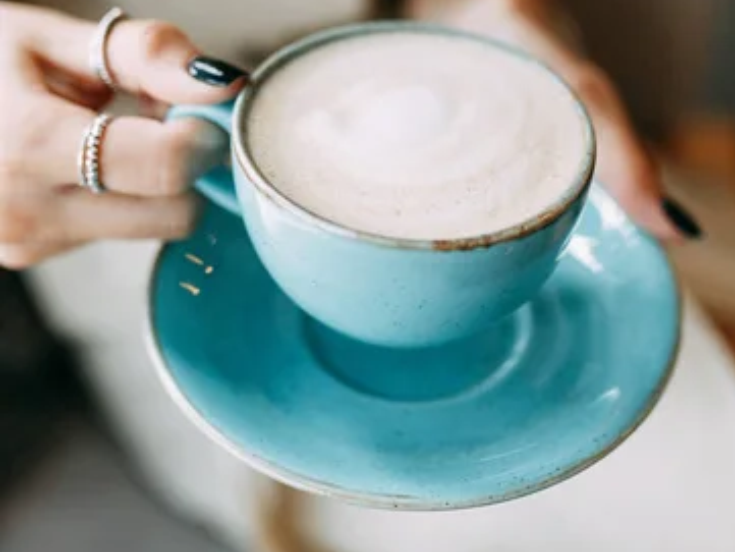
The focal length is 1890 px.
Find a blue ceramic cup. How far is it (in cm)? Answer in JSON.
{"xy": [379, 263], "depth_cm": 49.0}
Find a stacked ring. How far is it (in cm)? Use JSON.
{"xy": [92, 153], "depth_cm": 54.4}
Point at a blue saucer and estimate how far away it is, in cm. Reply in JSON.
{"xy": [424, 392], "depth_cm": 54.9}
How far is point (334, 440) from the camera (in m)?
0.52
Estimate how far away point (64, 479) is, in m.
0.77
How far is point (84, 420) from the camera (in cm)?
79.6
